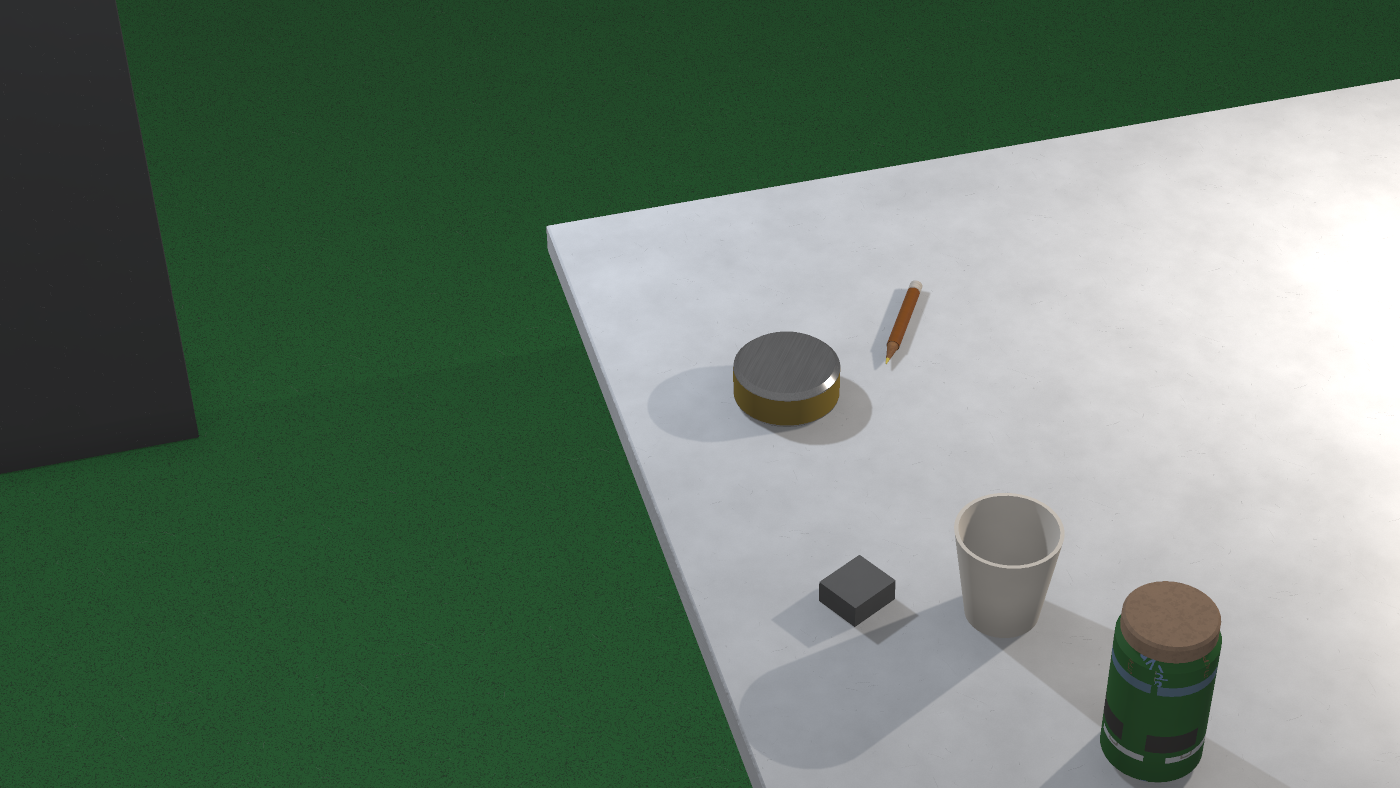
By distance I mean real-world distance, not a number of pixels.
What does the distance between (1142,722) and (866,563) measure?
0.262 m

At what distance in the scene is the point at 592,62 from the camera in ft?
11.997

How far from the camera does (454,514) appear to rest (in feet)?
9.541

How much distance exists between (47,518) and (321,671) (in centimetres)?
43.6

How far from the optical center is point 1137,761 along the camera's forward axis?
1639 mm

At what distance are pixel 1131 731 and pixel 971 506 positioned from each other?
21.0cm

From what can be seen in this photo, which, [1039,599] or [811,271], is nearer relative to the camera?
[1039,599]

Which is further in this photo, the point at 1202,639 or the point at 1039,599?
the point at 1039,599

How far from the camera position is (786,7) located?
3.768 m

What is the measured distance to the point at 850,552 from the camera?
5.999 ft

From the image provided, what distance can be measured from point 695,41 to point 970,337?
1.761 meters

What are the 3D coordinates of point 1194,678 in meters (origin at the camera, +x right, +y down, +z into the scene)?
(0.320, 0.184, 1.585)

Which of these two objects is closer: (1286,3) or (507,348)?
(507,348)

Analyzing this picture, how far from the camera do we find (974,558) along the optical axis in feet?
5.600

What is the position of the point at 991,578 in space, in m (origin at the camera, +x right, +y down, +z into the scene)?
(0.203, 0.129, 1.711)

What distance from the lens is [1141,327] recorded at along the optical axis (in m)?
2.028

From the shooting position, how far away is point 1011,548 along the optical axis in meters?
1.778
